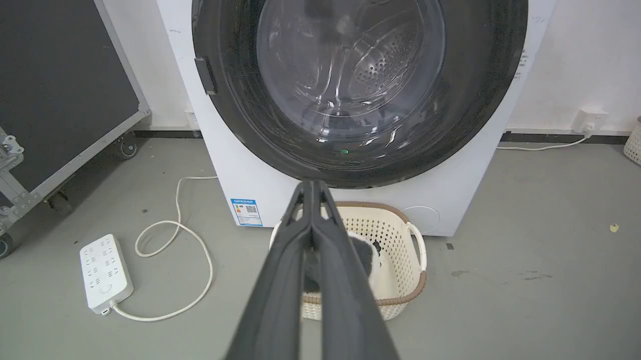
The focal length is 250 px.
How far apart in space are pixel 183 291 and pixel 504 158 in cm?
118.0

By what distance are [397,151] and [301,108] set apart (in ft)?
0.682

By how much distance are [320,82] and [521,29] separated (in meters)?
0.308

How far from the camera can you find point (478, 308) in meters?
0.532

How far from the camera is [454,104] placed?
382mm

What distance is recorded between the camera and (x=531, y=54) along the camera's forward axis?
363mm

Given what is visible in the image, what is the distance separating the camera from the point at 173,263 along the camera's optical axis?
0.661 m

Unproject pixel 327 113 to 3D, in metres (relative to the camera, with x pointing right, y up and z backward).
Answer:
(0.018, 0.124, -0.503)

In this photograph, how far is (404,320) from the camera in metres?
0.524

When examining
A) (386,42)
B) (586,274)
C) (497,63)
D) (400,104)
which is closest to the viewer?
(497,63)

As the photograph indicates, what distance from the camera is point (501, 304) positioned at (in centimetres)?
53.4

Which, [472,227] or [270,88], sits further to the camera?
[472,227]

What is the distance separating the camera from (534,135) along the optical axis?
0.989 metres

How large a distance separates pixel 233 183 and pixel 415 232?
1.413ft

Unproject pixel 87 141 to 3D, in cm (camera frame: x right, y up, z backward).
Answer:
(-83.4, 11.6, -85.6)

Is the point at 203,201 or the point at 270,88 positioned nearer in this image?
the point at 270,88

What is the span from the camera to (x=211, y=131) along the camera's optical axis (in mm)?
512

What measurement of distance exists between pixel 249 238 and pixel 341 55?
0.541 m

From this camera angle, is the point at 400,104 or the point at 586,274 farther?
the point at 586,274

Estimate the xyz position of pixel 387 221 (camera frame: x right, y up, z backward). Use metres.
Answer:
(0.165, -0.114, -0.584)

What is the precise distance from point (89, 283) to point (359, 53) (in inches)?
32.80

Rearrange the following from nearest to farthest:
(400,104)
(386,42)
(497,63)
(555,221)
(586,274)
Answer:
(497,63) < (386,42) < (400,104) < (586,274) < (555,221)

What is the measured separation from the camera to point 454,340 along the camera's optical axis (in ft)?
1.598
